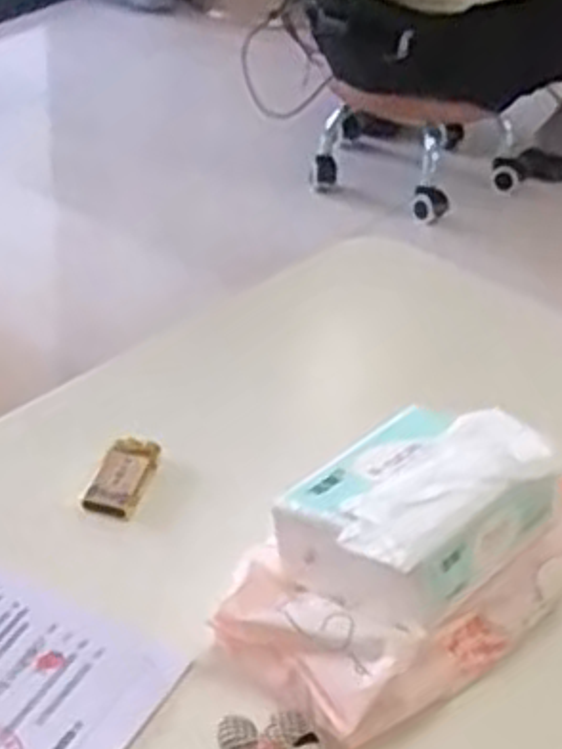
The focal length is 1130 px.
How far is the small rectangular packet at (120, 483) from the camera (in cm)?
77.3
